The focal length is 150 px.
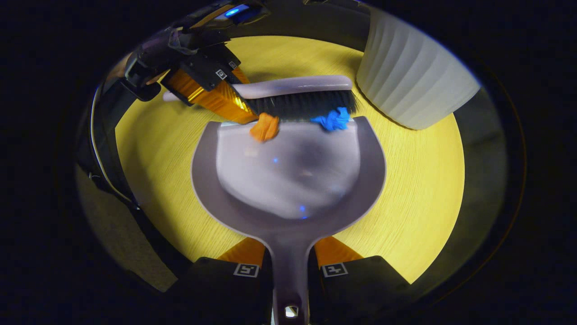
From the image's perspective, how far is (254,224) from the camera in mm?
133

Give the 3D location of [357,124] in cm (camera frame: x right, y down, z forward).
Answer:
(9.0, -6.2, 16.8)

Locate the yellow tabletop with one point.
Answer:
(419, 189)

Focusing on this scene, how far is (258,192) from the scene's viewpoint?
15.9 centimetres

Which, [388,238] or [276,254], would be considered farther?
[388,238]

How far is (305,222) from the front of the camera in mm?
141

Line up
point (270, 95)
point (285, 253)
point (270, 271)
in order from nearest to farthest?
point (270, 271) → point (285, 253) → point (270, 95)

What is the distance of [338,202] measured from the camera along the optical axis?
0.151 m

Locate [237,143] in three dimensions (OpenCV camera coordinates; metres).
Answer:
(-0.066, -0.033, 0.175)

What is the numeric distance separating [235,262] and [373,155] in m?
0.173

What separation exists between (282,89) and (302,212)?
0.150m

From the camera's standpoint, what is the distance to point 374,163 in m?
0.141

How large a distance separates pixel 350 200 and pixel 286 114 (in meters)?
0.130

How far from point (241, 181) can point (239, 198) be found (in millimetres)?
23

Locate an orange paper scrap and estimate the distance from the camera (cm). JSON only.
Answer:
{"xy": [265, 127], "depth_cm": 15.8}

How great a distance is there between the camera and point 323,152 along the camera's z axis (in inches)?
6.62

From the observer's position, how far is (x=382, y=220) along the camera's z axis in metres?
0.145

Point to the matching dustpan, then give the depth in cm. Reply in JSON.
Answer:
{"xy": [288, 176], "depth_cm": 16.3}

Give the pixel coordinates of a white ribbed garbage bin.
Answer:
(414, 76)

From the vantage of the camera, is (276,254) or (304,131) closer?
(276,254)

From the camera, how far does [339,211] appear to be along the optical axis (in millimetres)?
140
